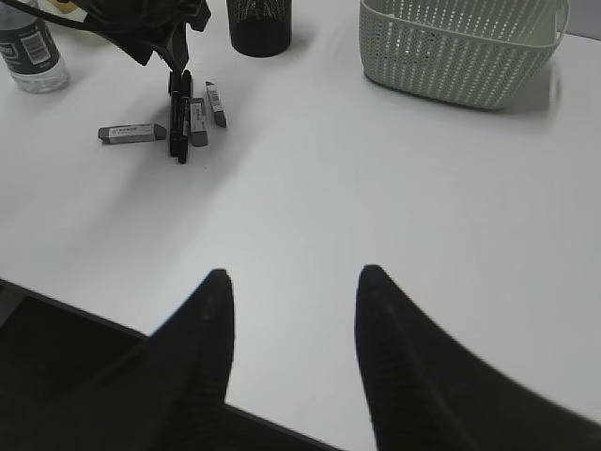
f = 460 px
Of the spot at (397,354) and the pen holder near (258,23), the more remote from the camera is the pen holder near (258,23).
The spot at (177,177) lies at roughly 43.4 cm from the camera.
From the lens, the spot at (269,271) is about 37.4 cm away.
